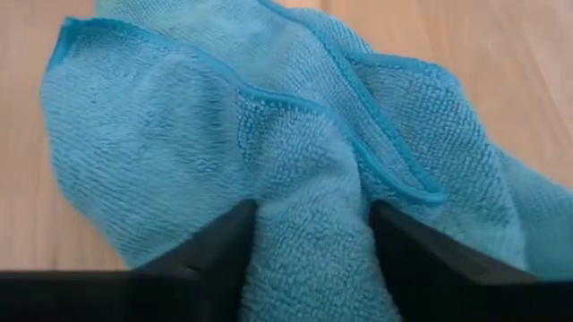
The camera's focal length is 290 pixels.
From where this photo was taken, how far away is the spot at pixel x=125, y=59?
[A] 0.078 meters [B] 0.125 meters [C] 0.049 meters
B

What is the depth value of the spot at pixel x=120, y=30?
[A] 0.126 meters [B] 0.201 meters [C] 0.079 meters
A

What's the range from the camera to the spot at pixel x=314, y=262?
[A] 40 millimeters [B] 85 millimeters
B

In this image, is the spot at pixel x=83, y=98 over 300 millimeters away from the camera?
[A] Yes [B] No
B

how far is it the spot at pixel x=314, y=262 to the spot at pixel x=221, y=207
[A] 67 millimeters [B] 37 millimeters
B

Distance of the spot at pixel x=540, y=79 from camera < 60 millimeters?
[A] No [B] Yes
A

